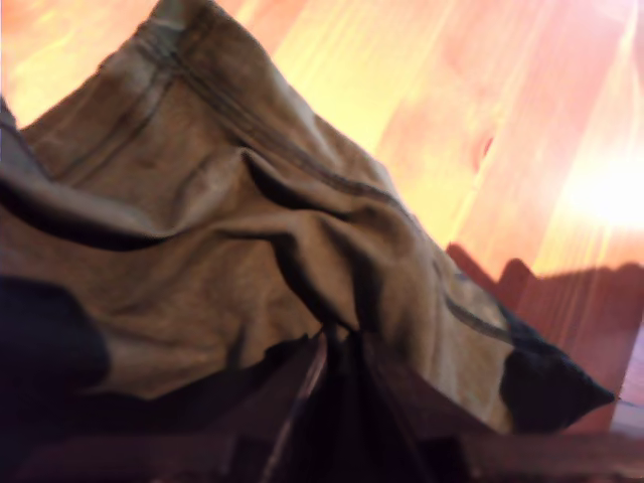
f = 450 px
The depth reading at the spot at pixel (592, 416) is 0.215 m.
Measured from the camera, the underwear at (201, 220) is 0.122 m away.
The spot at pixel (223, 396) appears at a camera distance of 0.123 m.
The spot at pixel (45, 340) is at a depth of 0.108 m.
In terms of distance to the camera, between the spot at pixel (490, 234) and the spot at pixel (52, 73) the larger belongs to the spot at pixel (490, 234).
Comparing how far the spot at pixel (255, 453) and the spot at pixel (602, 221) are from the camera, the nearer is the spot at pixel (255, 453).
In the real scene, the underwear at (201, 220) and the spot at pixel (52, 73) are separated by 0.054 m, point to point.
